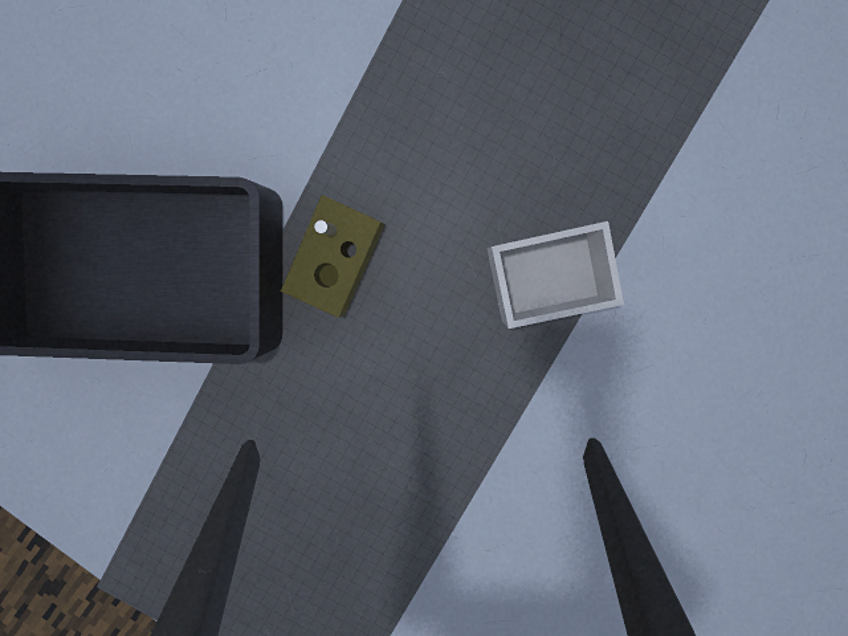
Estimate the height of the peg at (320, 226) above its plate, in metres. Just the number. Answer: 0.03
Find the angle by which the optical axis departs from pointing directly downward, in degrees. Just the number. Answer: 6
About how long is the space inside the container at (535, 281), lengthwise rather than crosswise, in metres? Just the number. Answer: 0.06
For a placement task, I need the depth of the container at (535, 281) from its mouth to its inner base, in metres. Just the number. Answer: 0.04
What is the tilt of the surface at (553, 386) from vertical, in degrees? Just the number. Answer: 90
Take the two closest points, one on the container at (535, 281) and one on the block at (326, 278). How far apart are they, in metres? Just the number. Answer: 0.07
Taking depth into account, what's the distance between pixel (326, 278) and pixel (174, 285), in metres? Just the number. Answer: 0.11
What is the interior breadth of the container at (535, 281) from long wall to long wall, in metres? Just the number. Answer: 0.04
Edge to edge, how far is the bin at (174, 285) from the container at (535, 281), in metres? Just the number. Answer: 0.14
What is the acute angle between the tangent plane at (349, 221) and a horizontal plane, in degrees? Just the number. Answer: 0
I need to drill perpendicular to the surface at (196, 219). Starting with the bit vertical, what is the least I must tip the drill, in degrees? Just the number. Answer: 0
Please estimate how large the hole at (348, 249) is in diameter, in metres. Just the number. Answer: 0.01
